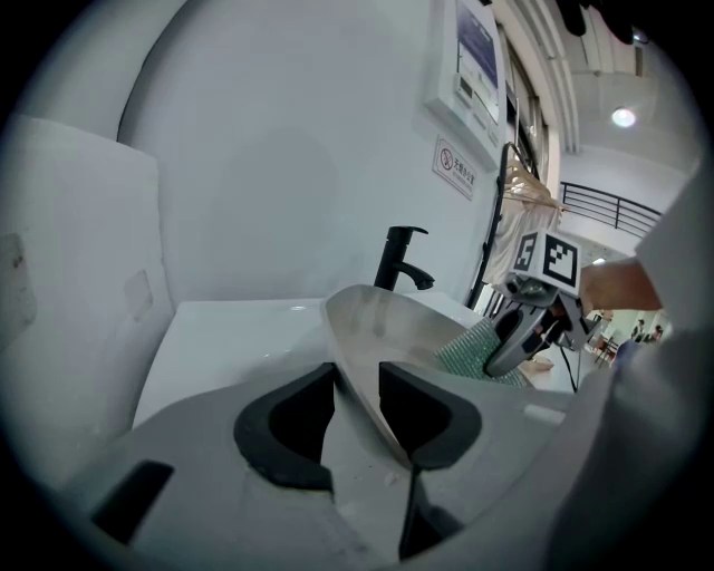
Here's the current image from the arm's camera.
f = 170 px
Point (x=314, y=274) — depth?
Answer: 35.0 centimetres.
Could you estimate how far the scrubber near (x=464, y=355) is from the camera?
Answer: 18.6 centimetres.
Which has the larger distance to the camera, point (x=362, y=249) or point (x=216, y=293)?
Answer: Point (x=362, y=249).
Farther one, point (x=203, y=325) or point (x=229, y=209)?
Answer: Point (x=229, y=209).
Which is more close to camera, point (x=402, y=220) or point (x=218, y=329)?
Answer: Point (x=218, y=329).
